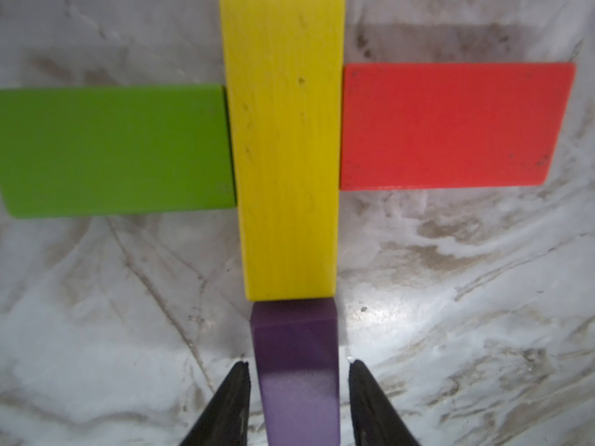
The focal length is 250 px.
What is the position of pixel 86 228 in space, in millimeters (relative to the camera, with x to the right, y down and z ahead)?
(-70, 2, 84)

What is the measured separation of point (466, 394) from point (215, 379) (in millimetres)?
115

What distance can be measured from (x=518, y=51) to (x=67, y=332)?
0.580ft

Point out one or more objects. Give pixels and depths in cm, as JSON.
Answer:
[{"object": "purple block", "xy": [296, 347], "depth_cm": 8.2}, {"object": "long yellow block", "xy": [284, 154], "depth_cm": 6.7}, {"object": "red block", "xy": [450, 127], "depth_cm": 6.6}, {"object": "green block", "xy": [102, 150], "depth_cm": 6.4}]

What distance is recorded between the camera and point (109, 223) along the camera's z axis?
0.276ft

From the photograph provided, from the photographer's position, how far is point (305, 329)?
0.266 ft

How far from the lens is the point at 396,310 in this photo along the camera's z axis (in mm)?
99

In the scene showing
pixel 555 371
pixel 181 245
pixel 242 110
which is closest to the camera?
pixel 242 110

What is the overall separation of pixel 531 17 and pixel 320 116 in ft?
0.227

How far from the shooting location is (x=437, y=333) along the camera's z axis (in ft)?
0.339

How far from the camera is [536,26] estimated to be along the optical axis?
7.4 centimetres

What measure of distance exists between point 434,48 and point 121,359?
150 millimetres

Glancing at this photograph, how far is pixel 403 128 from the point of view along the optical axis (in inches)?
2.59

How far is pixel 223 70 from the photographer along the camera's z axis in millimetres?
73

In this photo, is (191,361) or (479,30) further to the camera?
(191,361)

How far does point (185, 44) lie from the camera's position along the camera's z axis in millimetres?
71

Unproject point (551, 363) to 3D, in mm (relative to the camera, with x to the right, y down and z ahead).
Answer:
(117, 60, 111)

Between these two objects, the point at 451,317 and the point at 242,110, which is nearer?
the point at 242,110
